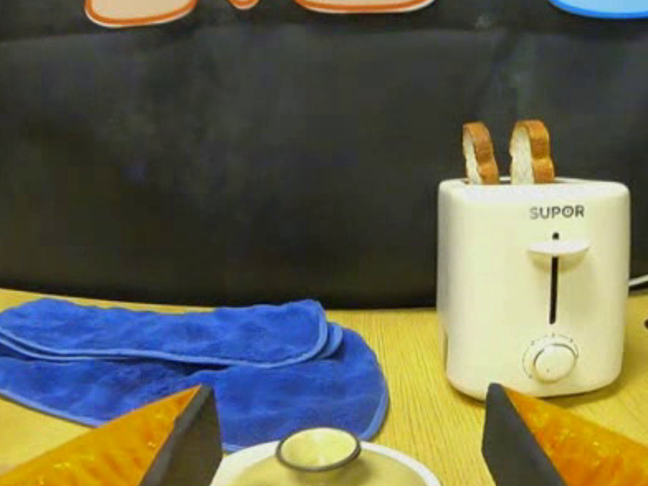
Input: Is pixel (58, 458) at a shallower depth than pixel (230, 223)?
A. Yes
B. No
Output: A
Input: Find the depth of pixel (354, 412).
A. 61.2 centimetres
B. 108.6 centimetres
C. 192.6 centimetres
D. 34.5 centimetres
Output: D
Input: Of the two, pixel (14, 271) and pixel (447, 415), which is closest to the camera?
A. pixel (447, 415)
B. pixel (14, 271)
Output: A
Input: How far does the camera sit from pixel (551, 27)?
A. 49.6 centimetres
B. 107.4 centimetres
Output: A
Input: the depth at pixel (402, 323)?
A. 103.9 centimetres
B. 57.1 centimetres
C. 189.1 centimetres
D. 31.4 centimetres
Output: B
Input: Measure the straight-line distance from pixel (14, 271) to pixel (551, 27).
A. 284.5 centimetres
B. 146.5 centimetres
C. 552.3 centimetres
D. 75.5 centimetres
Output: D
